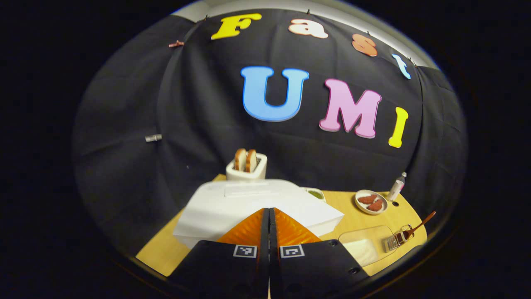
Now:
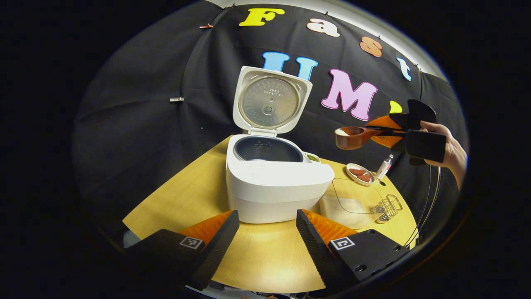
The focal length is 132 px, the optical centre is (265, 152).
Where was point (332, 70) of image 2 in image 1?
[327, 81]
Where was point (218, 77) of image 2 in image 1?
[193, 106]
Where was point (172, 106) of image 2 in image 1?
[150, 147]
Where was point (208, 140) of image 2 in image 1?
[196, 181]
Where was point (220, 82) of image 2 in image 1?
[196, 112]
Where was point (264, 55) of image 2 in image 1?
[243, 72]
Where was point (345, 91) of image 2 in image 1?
[346, 106]
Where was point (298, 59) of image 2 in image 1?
[284, 72]
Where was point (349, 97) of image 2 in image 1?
[351, 112]
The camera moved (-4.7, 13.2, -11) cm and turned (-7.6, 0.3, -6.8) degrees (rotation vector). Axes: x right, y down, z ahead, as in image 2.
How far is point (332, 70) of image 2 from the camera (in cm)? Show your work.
Match in image 1: (327, 81)
Lens distortion: too large to triangulate
Estimated depth ≈ 55.5 cm
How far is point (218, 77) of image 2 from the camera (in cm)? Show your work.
Match in image 1: (193, 106)
Lens distortion: too large to triangulate
Estimated depth ≈ 63.3 cm
